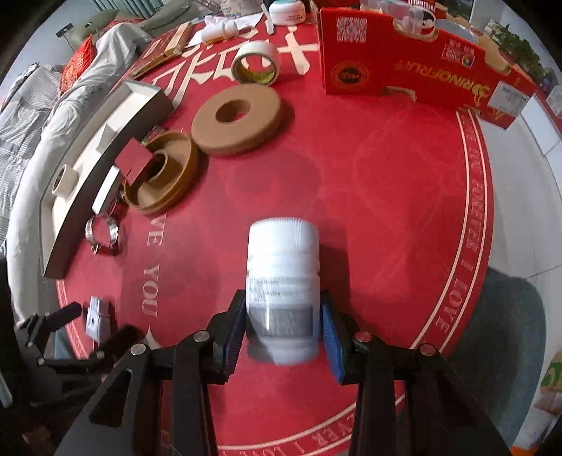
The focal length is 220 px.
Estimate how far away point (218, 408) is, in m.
0.12
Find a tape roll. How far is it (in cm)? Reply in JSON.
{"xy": [241, 73], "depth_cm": 17.0}
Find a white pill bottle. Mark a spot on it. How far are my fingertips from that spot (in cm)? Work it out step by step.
Where the fingertips would meet: pixel (284, 299), depth ≈ 12.9 cm
White pill bottle: pixel (283, 263), depth ≈ 9.9 cm
Ahead = object depth - fingertip depth = 9.9 - 12.9 = -3.0 cm
Right of the fingertips ≈ -0.1 cm
Down from the fingertips ≈ -2.6 cm
Distance = sqrt(ahead^2 + right^2 + down^2) = sqrt((-3.0)^2 + (-0.1)^2 + (-2.6)^2) = 4.0 cm
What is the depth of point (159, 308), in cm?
14.3
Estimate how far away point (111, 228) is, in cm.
16.7
